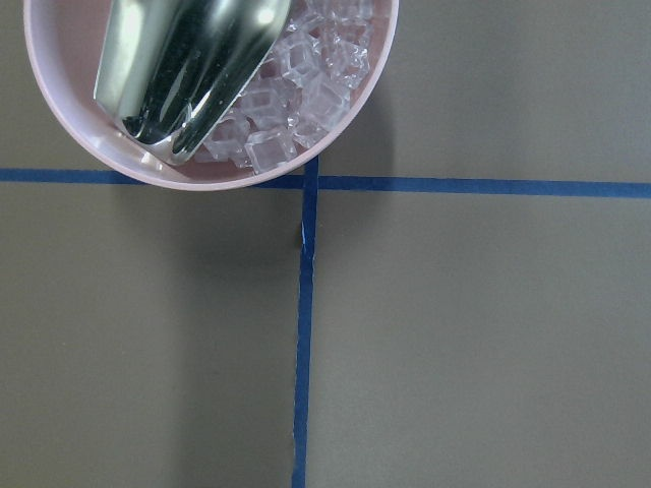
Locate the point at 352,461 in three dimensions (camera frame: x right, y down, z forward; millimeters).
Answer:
(18, 154, 332)

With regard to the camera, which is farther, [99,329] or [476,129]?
[99,329]

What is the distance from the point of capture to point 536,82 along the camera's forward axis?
0.324 metres

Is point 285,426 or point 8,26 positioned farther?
point 8,26

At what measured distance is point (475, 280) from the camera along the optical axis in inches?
12.83

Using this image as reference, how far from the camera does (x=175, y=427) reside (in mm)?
343

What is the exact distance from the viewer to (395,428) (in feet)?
1.081

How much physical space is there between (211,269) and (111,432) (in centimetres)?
14.2

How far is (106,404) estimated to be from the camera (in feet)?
1.140

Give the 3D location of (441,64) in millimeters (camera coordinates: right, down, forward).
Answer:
(81, -125, 329)

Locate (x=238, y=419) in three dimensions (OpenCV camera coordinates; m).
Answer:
(-0.064, 0.128, 0.339)

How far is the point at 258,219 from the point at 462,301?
15.5cm

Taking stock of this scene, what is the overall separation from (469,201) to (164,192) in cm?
21.9

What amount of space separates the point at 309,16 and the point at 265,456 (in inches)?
11.76

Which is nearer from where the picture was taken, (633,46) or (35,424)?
(633,46)

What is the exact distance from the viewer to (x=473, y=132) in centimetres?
32.7

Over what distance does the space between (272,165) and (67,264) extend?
0.607 feet

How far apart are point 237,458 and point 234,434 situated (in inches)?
0.67

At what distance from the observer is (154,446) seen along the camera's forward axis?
1.128ft

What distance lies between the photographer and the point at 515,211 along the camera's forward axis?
324 millimetres

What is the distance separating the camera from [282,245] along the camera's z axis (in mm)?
338
